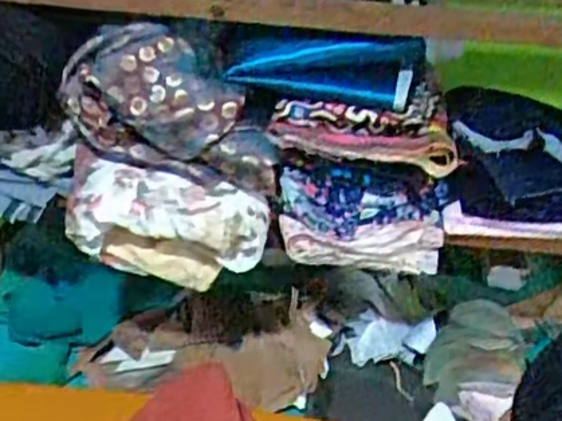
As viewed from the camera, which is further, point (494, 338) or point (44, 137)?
point (494, 338)

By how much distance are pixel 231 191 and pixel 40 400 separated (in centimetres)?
31.1

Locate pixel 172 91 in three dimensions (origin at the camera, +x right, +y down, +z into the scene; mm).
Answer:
(-108, -118, 748)

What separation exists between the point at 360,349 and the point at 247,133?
37.5cm

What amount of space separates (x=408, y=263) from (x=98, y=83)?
37.8 centimetres

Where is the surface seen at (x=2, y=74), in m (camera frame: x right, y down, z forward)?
(-0.305, -0.149, 0.828)

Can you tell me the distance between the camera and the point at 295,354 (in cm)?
99.7

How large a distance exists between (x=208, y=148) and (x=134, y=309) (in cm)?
43.5

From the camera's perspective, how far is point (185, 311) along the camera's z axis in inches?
42.47

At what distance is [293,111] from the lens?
77.7cm

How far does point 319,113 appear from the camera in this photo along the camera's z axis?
0.78 m

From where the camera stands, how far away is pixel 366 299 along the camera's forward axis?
104.6 centimetres

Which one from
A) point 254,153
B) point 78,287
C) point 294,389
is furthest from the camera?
point 78,287

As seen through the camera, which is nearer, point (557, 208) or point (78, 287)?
point (557, 208)

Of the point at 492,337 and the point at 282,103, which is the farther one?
the point at 492,337

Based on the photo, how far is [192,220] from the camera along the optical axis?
764 millimetres

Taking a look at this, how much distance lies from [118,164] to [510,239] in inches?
17.27

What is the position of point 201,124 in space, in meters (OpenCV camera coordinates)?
(-0.079, -0.086, 0.751)

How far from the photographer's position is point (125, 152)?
2.551 feet

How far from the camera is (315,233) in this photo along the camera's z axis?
31.91 inches

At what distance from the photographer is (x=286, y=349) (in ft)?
3.30

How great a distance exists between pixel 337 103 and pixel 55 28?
301 millimetres

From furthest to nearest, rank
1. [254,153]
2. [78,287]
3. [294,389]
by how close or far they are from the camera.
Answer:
[78,287] → [294,389] → [254,153]
